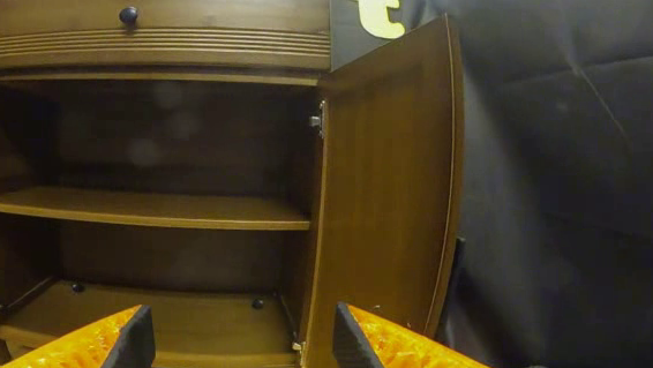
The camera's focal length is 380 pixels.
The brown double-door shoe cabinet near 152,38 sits 16in from the camera.
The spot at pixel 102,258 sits 29in from the camera.
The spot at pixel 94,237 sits 29in from the camera.
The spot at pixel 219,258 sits 32in from the camera.
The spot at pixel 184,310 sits 27in from the camera.
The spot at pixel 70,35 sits 15in from the camera.
